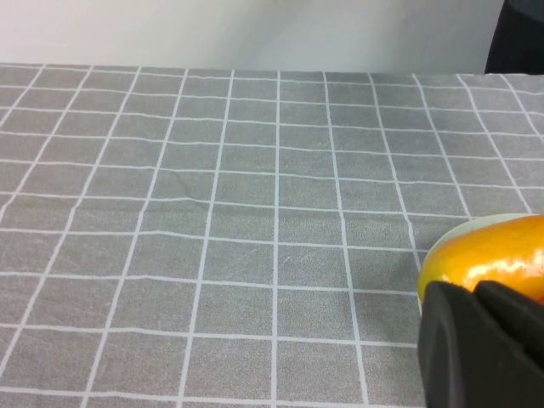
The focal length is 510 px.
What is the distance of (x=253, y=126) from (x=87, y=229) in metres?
0.17

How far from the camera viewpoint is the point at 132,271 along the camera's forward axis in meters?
0.33

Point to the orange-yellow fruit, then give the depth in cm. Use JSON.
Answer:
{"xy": [489, 256], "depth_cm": 26.9}

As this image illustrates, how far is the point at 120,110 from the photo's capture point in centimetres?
47.1

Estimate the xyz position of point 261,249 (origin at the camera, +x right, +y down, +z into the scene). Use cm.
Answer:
(-0.5, 2.6, 34.1)

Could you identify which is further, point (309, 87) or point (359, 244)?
point (309, 87)

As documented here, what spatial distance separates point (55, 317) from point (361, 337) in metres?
0.18

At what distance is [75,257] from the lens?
0.34 meters

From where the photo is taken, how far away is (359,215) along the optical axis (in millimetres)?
365

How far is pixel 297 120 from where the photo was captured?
0.46m

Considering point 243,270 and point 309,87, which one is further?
point 309,87

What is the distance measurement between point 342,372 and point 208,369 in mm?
71

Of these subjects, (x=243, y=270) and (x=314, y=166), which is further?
(x=314, y=166)

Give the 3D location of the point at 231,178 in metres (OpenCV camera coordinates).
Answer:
(-0.029, -0.025, 0.398)

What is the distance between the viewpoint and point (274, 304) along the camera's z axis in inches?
12.08

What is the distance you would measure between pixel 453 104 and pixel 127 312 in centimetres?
34.6

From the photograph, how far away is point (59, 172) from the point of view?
15.81 inches

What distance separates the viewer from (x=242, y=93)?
1.627 ft
